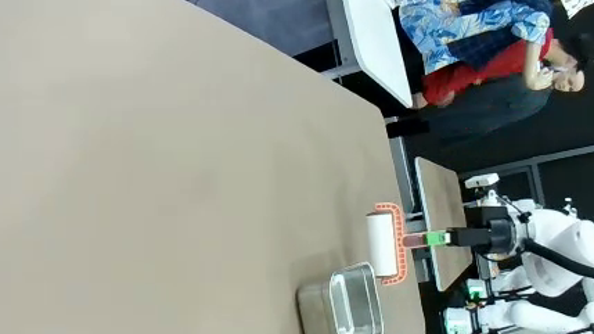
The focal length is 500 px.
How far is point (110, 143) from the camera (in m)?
0.401
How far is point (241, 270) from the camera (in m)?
0.551
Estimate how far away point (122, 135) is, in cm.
41.5
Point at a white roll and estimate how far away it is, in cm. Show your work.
Location: (382, 237)
Edge pixels: (380, 212), (385, 275)
Apparent span = √((385 − 380)² + (275 − 212)²) = 63 px
True span ≈ 10.3 cm
Depth = focal length × true span ÷ apparent span = 500 × 10.3 ÷ 63 = 81.7 cm
